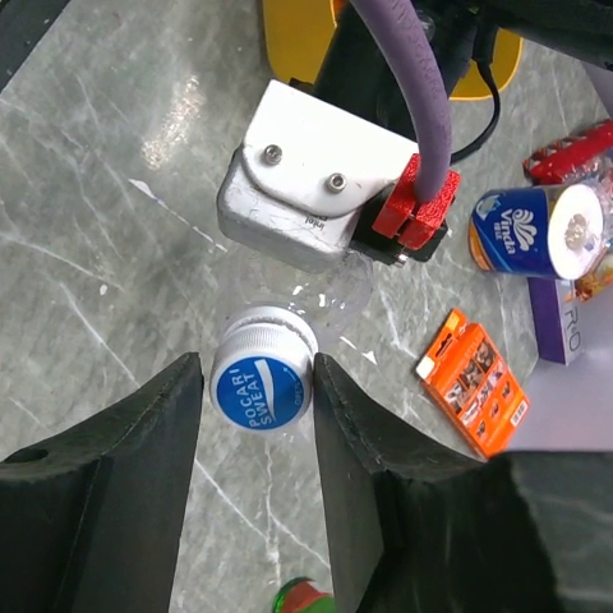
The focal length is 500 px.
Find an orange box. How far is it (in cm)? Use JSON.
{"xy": [469, 379], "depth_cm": 60.6}
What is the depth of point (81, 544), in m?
0.060
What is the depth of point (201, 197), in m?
0.429
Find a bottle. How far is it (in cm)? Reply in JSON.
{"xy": [281, 312], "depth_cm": 15.4}
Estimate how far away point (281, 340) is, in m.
0.143
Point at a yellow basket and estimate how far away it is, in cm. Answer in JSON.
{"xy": [298, 26], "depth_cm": 37.6}
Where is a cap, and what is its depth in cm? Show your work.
Position in the image: (264, 356)
Opposite edges: (255, 431), (271, 307)
Size in pixels = √((271 − 255)² + (431 − 307)²) = 125 px
Real size ≈ 3.7 cm
Distance = focal length × real size / size in pixels = 500 × 3.7 / 125 = 14.8 cm
